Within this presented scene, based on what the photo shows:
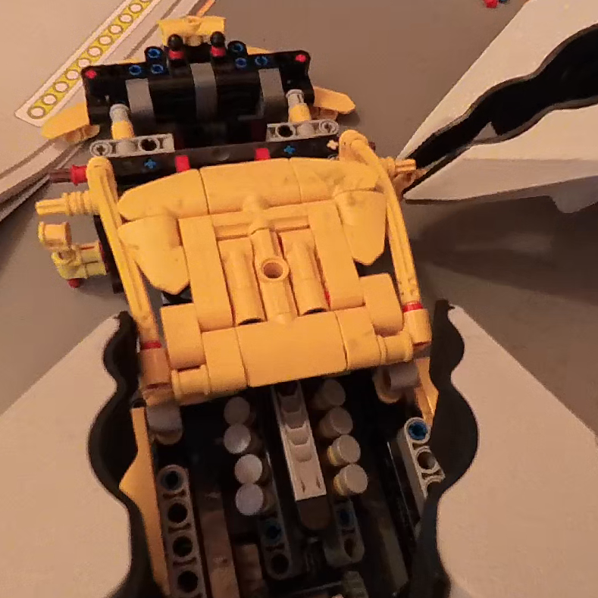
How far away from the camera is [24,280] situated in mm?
217

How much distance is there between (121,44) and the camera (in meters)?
0.28

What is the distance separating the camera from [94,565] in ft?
0.23

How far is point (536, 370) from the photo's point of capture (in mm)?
221
